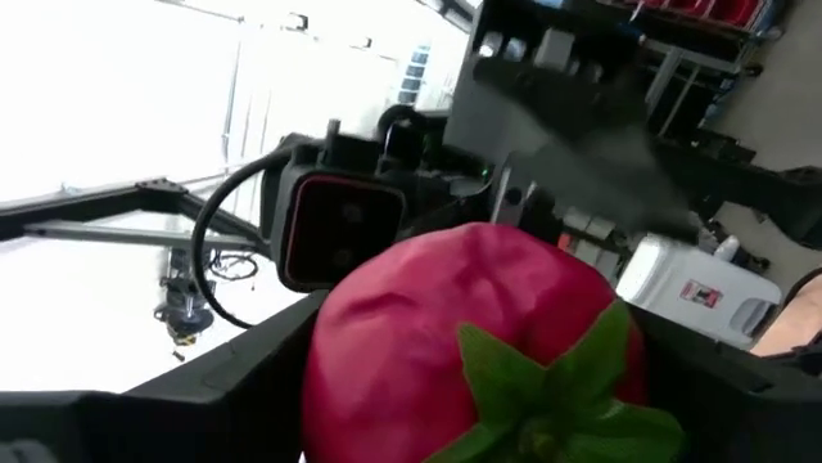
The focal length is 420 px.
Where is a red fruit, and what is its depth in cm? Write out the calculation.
Position in the image: (475, 274)
Endpoints: (303, 436), (545, 244)
Apparent span = sqrt((545 - 303)^2 + (436 - 244)^2) = 309 px
Actual span: about 5.4 cm
Distance from the camera = focal length * actual span / apparent span = 420 * 5.4 / 309 = 7.3 cm
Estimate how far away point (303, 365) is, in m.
0.08
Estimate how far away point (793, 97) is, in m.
2.65
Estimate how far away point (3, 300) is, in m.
2.02
